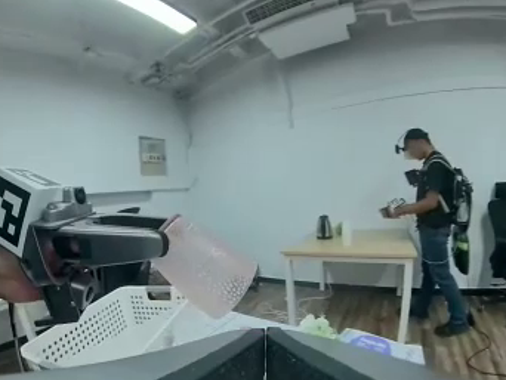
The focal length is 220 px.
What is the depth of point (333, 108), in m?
2.353
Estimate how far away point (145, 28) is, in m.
1.949
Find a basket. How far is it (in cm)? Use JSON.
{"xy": [123, 326], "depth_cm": 54.7}
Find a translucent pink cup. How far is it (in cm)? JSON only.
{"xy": [212, 275], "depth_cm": 21.6}
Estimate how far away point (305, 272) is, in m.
2.789
